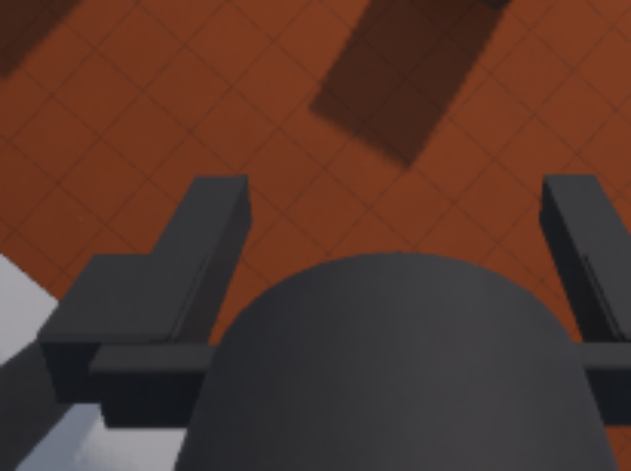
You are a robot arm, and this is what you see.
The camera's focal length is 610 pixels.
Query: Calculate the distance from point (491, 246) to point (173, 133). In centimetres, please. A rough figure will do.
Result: roughly 17 centimetres
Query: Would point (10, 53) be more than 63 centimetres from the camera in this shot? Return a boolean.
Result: false
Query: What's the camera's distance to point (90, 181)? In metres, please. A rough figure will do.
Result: roughly 0.33 metres
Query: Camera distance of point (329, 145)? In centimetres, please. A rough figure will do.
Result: roughly 32 centimetres
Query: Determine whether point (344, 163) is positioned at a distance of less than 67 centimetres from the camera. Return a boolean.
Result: true
